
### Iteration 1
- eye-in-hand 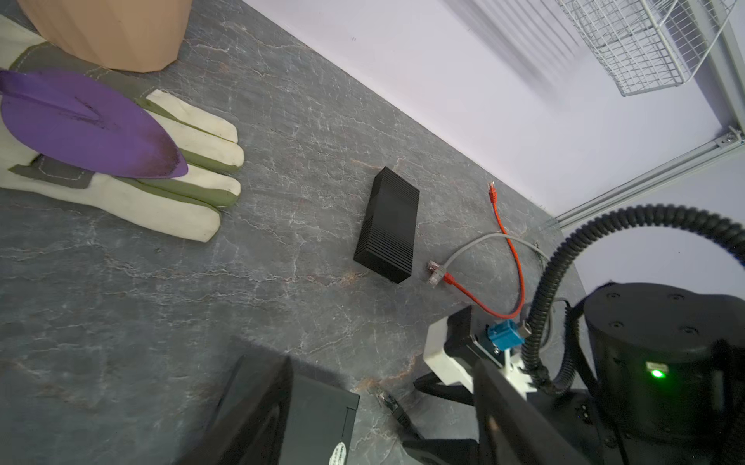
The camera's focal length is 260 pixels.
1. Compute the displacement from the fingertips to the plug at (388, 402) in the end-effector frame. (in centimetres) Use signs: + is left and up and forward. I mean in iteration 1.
[-1.4, -16.9, +9.7]
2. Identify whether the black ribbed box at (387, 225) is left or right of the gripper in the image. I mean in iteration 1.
right

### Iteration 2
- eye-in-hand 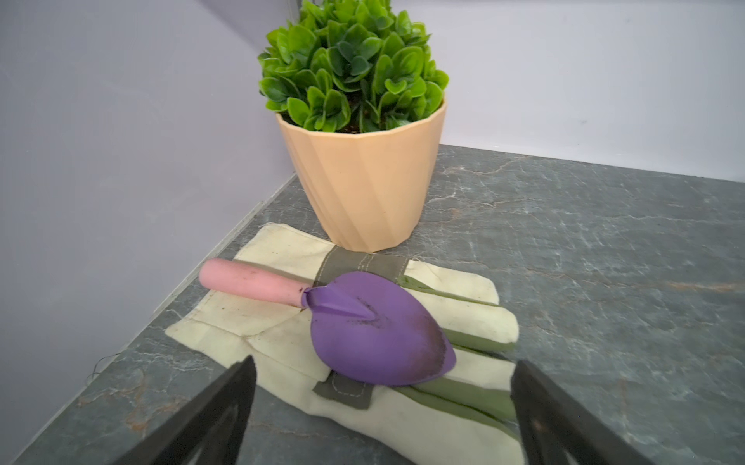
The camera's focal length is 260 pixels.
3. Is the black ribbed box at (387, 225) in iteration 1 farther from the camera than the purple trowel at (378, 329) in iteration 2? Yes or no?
yes
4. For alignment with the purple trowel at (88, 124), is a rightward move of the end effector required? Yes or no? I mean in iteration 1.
no
